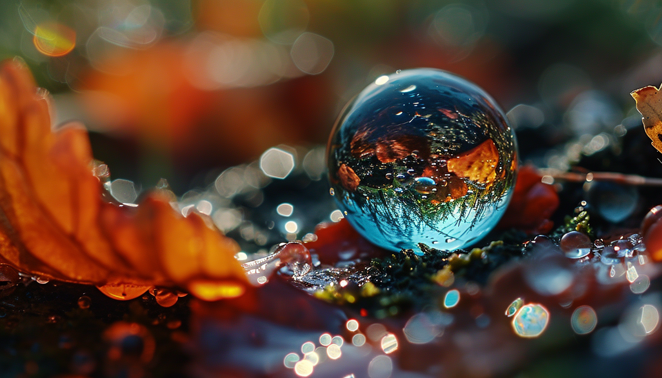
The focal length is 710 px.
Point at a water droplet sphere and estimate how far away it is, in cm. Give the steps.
Location: (422, 161)
Opposite edges: (327, 153), (515, 167)
Span in pixels = √((515 - 327)² + (167 - 153)²) = 189 px
Real span ≈ 1.8 cm
Depth = focal length · real span / span in pixels = 710 · 1.8 / 189 = 6.8 cm
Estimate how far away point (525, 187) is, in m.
0.073
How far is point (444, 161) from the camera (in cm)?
6.7
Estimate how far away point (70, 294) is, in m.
0.062
